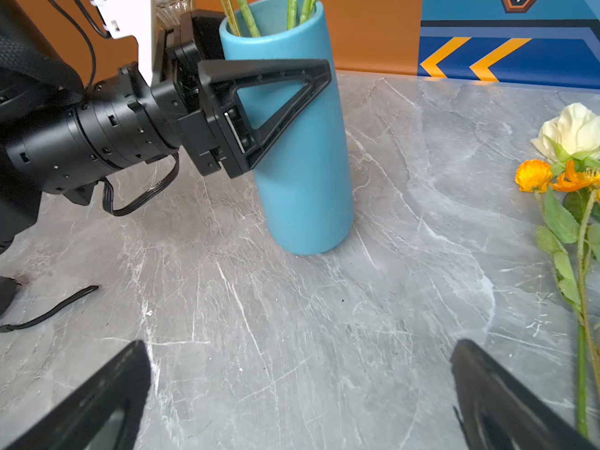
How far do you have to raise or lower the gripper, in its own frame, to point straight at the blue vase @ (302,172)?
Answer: 2.3 centimetres down
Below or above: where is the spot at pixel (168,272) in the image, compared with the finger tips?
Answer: above
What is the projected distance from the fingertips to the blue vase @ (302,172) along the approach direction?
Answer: ~17.0 centimetres
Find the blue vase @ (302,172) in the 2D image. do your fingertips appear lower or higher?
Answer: lower
